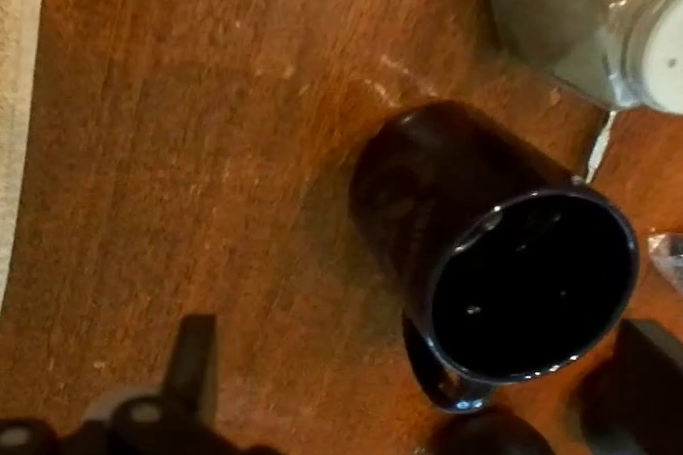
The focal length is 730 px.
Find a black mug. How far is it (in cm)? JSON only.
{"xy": [500, 243], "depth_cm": 31.5}
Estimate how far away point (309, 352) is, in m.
0.378
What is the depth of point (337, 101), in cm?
31.5
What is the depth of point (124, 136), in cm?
30.4
